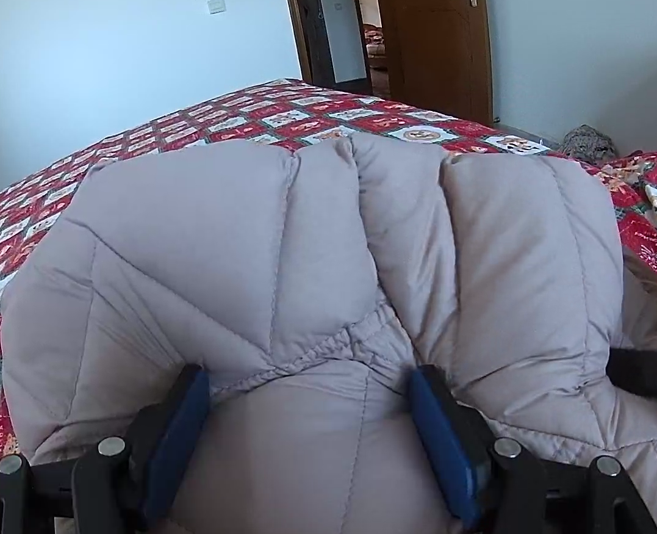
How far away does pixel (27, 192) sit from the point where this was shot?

29.3 inches from the camera.

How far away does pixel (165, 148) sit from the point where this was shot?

27.6 inches from the camera.

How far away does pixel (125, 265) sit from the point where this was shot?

4.4 inches from the camera.

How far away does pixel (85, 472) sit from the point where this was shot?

2.2 inches from the camera.

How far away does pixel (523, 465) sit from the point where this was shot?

2.5 inches from the camera.

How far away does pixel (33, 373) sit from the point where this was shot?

3.6 inches from the camera.

